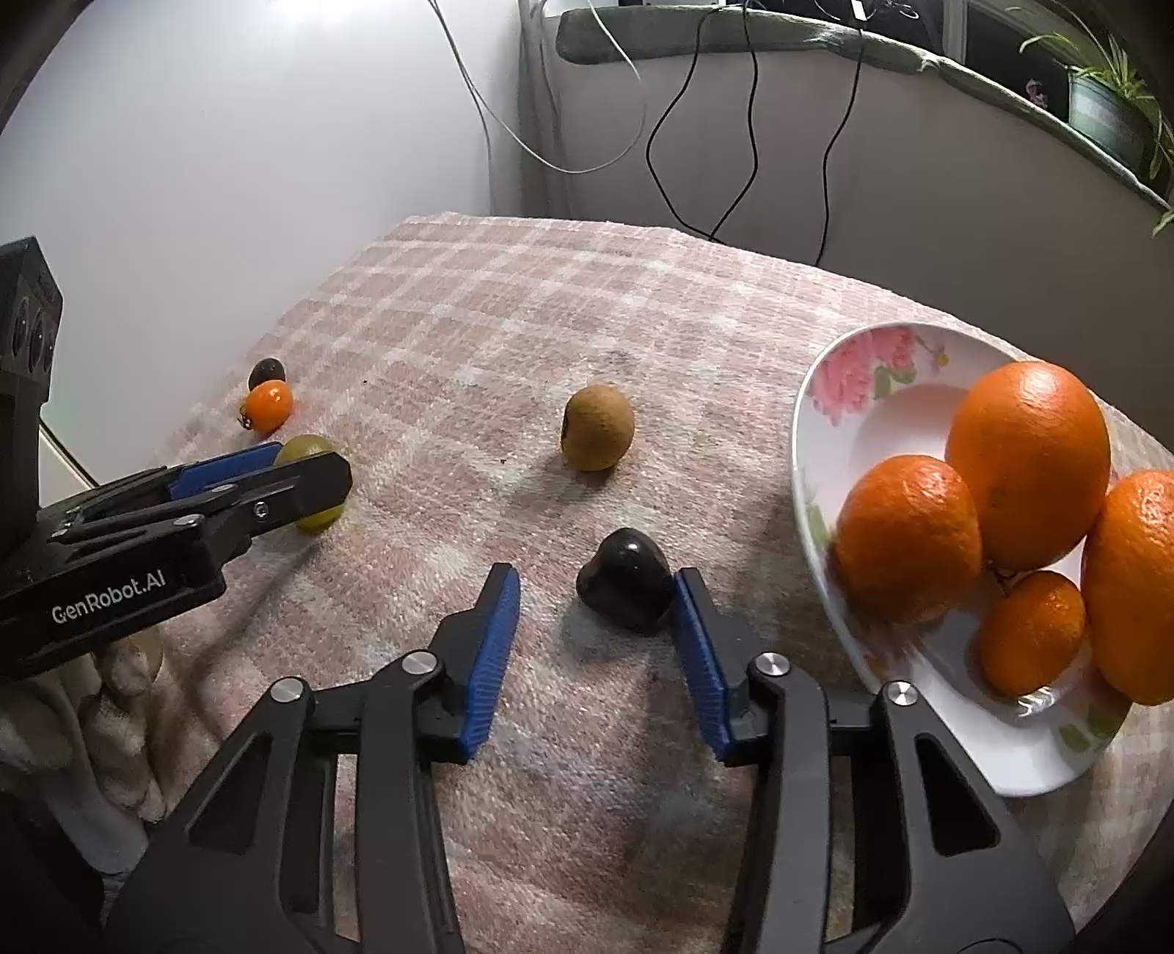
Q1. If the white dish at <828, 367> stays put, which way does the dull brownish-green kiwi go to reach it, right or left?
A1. Right.

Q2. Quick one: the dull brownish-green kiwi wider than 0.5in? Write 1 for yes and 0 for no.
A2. 1

